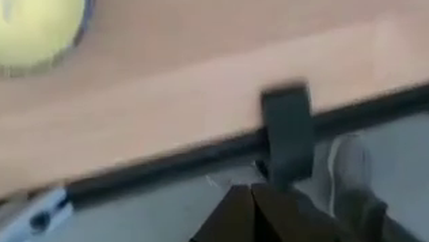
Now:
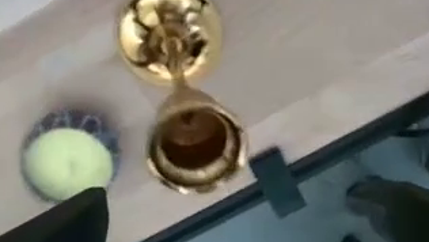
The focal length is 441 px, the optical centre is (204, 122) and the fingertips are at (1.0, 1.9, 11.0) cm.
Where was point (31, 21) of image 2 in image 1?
out of view
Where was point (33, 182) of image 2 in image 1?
out of view
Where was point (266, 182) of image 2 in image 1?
[277, 131]
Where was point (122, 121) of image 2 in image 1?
out of view
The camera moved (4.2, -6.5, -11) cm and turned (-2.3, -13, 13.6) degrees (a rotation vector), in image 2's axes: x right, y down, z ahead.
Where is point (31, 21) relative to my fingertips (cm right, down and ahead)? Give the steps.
Match in image 1: out of view, so can't triangulate
Estimated depth: about 27.0 cm
Right of the camera = (x - centre x) * depth / focal length = (31 - 204) * 27.0 / 441 = -10.6 cm
Down from the camera = (y - centre y) * depth / focal length = (21 - 122) * 27.0 / 441 = -6.2 cm
From the fingertips = (right, down, depth) - fingertips = (-10.6, -6.2, 27.0) - (1.0, 1.9, 11.0) = (-11.6, -8.1, 16.0) cm
Is that point where the fingertips would close? no
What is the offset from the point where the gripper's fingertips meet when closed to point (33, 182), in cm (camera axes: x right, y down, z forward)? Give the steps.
Match in image 1: out of view, so can't triangulate
Estimated depth: about 27.9 cm
Right of the camera = (x - centre x) * depth / focal length = (33 - 204) * 27.9 / 441 = -10.8 cm
Down from the camera = (y - centre y) * depth / focal length = (182 - 122) * 27.9 / 441 = 3.8 cm
From the fingertips = (right, down, depth) - fingertips = (-10.8, 3.8, 27.9) - (1.0, 1.9, 11.0) = (-11.8, 1.9, 16.9) cm
Is that point where the fingertips would close? no
